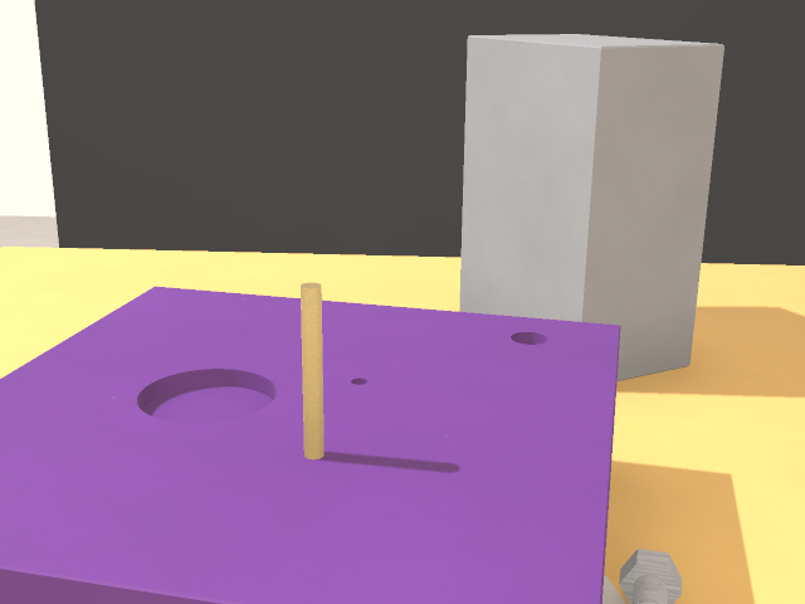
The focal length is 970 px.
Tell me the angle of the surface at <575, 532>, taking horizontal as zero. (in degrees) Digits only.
0
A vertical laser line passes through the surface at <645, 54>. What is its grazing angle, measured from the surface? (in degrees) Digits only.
0
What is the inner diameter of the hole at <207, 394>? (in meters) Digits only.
0.041
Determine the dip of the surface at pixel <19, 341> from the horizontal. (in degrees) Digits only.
0
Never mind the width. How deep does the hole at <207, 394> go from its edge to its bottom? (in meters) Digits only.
0.006
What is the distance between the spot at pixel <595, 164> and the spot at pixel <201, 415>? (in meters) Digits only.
0.211
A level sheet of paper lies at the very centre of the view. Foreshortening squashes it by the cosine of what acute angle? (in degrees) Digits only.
72
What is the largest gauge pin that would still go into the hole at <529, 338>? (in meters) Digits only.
0.013
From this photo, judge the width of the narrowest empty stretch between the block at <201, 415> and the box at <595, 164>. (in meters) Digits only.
0.073
